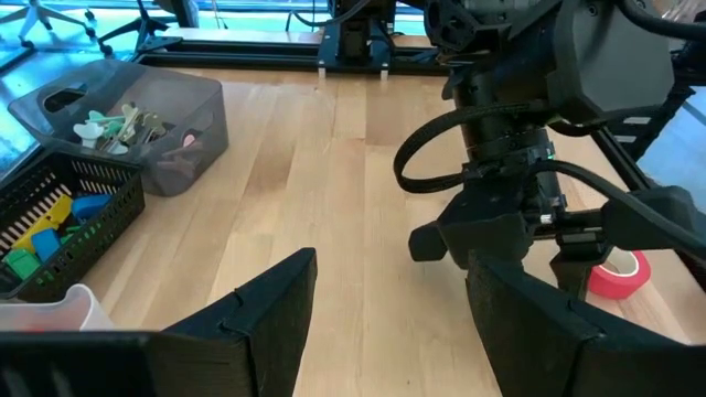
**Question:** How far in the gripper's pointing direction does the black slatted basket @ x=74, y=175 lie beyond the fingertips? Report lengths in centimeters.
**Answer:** 27.9 cm

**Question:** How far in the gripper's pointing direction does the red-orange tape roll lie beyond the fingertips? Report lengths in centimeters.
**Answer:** 18.3 cm

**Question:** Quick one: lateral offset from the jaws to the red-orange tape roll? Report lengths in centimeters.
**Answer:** right: 22.3 cm

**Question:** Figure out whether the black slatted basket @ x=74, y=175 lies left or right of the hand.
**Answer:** left

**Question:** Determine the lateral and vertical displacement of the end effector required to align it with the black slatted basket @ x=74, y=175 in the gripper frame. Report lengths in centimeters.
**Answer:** left: 32.2 cm, down: 5.0 cm

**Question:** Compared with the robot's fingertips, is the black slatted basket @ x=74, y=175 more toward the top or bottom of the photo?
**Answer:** top

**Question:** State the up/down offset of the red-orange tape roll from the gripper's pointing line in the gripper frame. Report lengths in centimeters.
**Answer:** down: 12.7 cm

